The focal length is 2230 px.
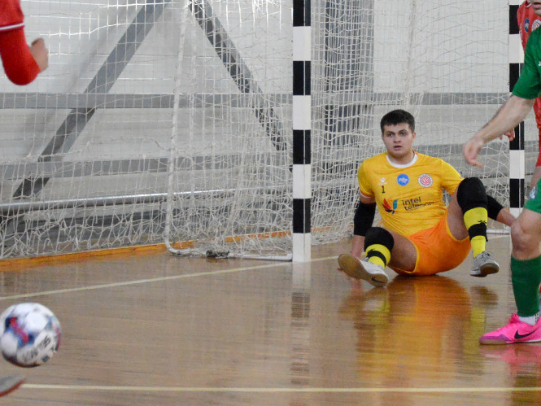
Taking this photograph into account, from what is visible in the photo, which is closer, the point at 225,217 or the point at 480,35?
the point at 225,217

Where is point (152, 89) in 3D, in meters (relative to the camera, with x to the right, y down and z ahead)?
(-0.83, -0.80, 15.61)

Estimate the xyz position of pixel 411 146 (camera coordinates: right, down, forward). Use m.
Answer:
(0.73, -0.29, 11.53)

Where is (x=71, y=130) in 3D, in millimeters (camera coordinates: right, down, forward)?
(-1298, -471, 14511)

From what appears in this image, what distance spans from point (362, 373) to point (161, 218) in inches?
310

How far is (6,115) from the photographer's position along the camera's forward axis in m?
14.1

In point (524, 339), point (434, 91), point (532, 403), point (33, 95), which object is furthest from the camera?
point (434, 91)

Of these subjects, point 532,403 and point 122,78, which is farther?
point 122,78

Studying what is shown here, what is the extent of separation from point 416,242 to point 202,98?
380cm

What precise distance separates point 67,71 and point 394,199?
3984mm

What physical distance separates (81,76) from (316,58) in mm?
2322

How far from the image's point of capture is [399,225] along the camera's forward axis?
450 inches

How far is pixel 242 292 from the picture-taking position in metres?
10.5

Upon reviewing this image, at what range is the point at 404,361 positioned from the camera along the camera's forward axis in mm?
7457

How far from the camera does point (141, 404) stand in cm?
629

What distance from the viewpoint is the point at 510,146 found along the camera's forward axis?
1399 centimetres

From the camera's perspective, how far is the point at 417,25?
18091 mm

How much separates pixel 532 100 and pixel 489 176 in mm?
11763

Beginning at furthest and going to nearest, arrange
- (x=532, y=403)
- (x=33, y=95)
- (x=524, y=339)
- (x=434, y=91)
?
(x=434, y=91), (x=33, y=95), (x=524, y=339), (x=532, y=403)

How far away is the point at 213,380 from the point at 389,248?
4281 mm

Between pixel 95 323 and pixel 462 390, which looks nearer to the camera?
pixel 462 390

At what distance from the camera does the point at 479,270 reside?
36.0ft

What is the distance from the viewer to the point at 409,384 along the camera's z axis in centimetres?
680
